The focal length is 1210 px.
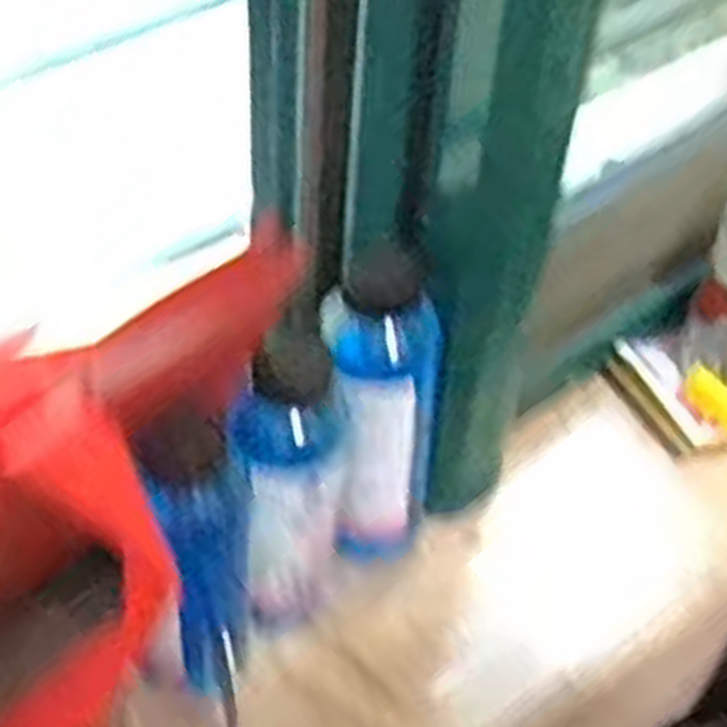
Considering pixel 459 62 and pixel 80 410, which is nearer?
pixel 80 410

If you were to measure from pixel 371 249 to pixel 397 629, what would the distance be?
0.578ft

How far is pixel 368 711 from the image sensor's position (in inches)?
19.70

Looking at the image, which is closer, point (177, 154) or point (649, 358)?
point (649, 358)

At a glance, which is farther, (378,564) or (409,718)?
(378,564)

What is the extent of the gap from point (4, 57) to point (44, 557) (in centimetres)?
40.9

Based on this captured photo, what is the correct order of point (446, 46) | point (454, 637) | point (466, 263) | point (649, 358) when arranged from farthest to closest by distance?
point (649, 358) > point (454, 637) > point (466, 263) > point (446, 46)

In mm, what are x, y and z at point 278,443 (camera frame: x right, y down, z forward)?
(-31, 30, 445)

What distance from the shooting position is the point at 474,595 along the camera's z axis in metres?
0.559

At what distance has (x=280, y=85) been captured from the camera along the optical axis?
0.466m

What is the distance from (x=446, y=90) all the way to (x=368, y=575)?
0.732ft

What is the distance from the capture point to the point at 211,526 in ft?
1.412

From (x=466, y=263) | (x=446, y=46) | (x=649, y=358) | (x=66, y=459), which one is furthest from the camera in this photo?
(x=649, y=358)

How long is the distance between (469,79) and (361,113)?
0.039 metres

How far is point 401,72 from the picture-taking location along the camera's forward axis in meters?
0.432

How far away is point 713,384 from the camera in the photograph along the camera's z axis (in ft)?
2.046

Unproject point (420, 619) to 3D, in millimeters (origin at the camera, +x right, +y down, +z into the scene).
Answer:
(26, 115, 539)

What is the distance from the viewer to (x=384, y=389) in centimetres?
47.3

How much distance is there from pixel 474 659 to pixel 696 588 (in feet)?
0.395

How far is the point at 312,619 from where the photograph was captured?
530 mm

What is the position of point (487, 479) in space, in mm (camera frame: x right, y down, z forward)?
(58, 55, 572)

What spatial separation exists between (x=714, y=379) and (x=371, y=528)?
0.687 feet

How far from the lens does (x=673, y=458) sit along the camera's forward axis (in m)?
0.613
